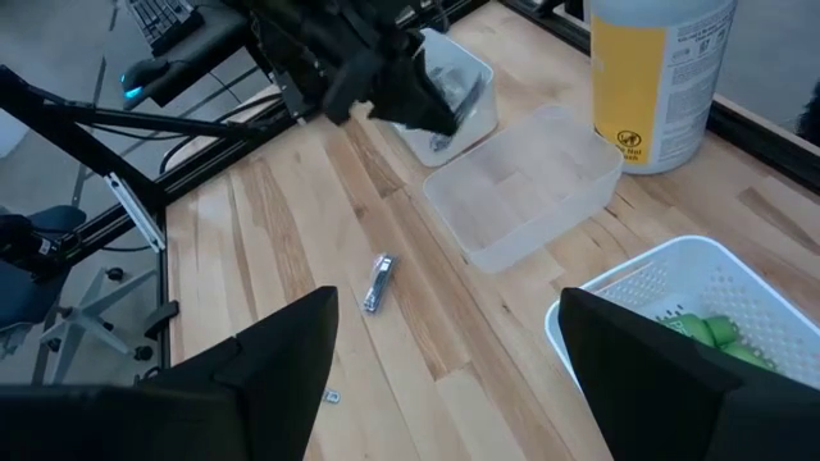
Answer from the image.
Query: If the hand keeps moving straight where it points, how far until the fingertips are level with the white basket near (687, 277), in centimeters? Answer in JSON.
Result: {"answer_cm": 22.4}
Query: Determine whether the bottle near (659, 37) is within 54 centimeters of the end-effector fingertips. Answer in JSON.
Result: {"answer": true}
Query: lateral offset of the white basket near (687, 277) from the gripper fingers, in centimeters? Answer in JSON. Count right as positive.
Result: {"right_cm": 23.0}
